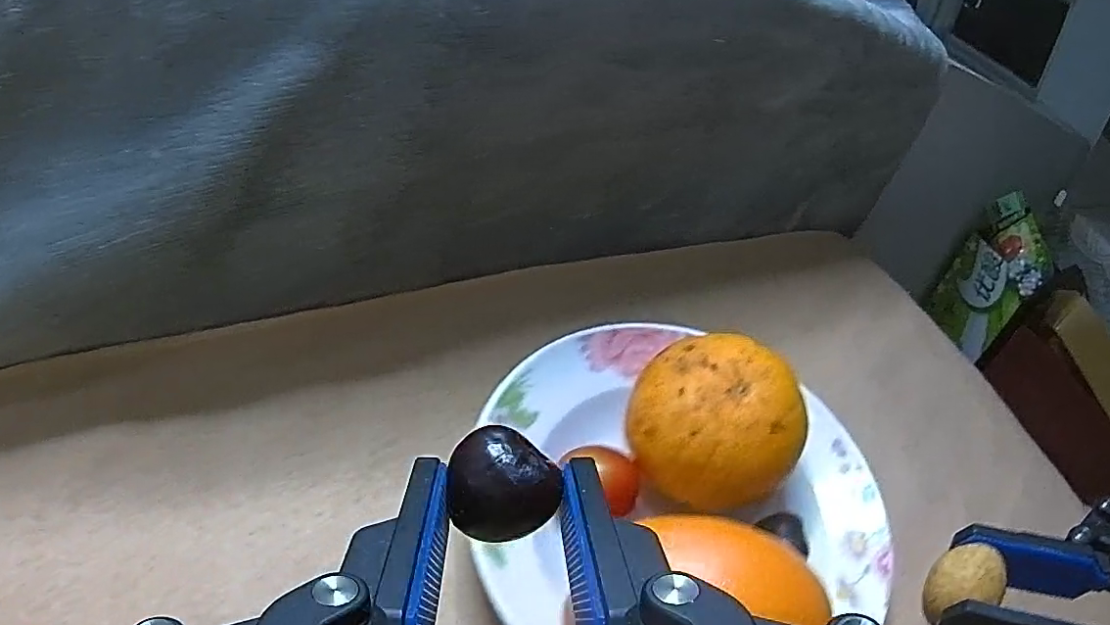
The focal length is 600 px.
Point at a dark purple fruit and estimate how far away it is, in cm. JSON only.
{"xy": [503, 485], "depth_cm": 11.4}
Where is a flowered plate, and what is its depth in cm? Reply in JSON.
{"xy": [517, 390], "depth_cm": 23.3}
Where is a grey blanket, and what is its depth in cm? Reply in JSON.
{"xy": [320, 61], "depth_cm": 17.8}
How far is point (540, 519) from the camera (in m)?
0.116
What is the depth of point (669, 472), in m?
0.212
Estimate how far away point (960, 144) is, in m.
0.444
